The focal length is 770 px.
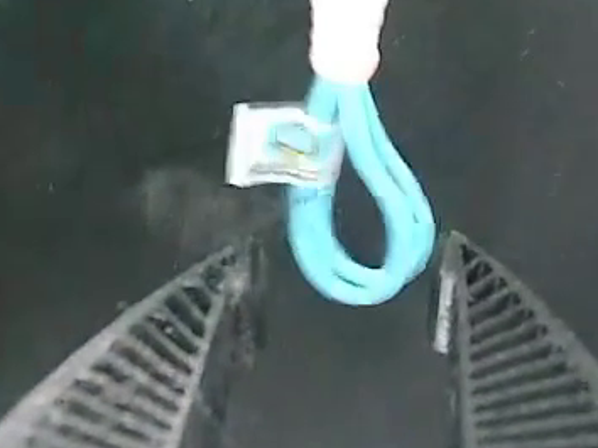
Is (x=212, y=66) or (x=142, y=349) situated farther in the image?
(x=212, y=66)

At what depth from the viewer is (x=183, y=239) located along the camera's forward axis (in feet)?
0.851

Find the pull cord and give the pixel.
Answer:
(345, 16)

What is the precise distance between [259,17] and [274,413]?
0.135m

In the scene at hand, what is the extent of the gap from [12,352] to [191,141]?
87mm

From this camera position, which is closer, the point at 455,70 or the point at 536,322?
the point at 536,322

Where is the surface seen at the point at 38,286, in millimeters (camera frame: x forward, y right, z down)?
(252, -84, 20)

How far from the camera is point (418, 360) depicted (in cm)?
26.4

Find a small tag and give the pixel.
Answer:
(279,144)

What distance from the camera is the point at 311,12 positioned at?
10.60 inches

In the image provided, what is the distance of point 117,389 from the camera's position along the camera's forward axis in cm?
10.0

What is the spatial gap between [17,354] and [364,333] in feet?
0.365

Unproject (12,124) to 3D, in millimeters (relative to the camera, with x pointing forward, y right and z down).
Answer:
(256, -95, -33)

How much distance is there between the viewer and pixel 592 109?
27.8 centimetres

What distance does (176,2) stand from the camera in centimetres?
26.5

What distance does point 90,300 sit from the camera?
9.99 inches

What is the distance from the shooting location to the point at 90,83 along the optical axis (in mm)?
261

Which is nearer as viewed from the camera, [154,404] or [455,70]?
[154,404]

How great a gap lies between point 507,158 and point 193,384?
0.199m
